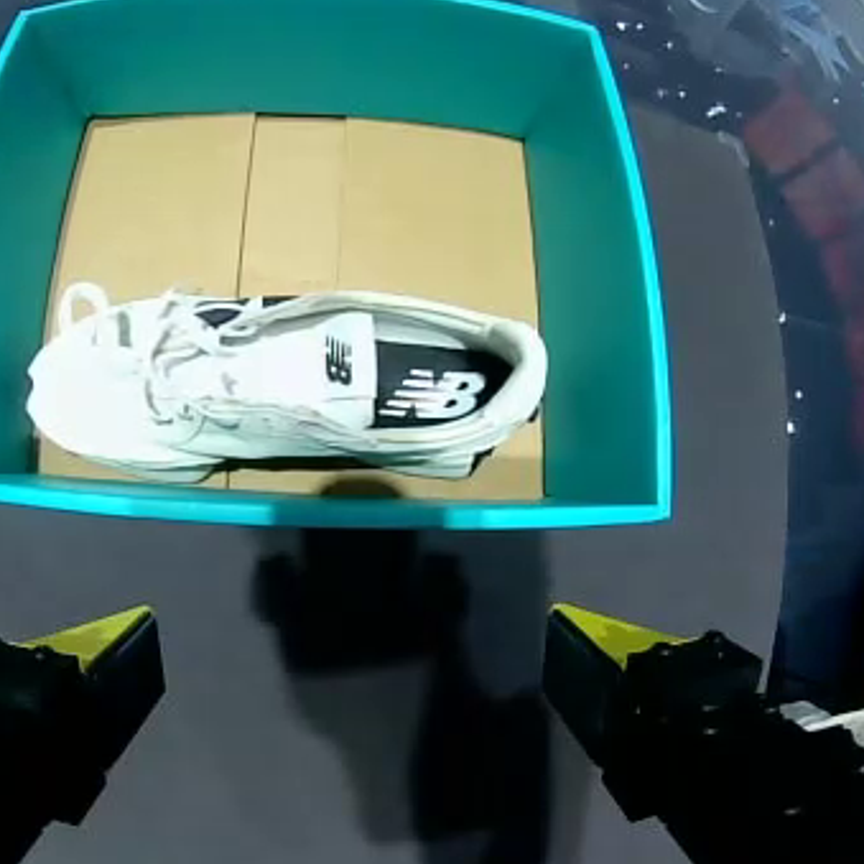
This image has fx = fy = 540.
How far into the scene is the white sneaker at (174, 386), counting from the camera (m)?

0.256 m

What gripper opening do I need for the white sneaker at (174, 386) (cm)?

7.5 cm

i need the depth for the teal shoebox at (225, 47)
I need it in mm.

287 mm

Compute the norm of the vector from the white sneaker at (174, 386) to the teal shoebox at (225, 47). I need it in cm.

23.3 cm

